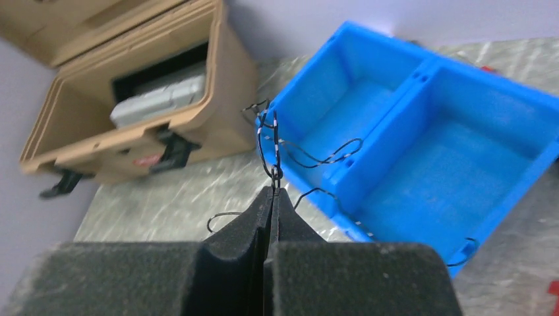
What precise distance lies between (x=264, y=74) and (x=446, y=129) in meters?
0.37

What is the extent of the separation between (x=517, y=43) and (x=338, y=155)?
311mm

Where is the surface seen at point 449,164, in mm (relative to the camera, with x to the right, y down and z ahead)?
(227, 10, 390)

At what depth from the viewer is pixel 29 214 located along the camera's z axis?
61.2 centimetres

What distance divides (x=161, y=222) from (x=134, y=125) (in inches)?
8.84

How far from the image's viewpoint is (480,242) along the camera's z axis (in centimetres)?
25.4

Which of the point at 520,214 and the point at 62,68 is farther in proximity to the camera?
the point at 62,68

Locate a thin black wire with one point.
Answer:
(275, 174)

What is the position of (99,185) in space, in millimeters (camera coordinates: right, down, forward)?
(-479, 76, 732)

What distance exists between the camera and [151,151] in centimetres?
50.8

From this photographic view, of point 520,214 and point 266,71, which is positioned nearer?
point 520,214

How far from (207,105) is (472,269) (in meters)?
0.39

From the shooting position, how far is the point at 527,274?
0.32m

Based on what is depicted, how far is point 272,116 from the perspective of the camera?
422 mm

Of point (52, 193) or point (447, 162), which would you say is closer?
point (447, 162)

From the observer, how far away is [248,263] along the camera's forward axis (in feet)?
0.17

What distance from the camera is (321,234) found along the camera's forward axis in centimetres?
42.9

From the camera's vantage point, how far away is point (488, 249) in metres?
0.34
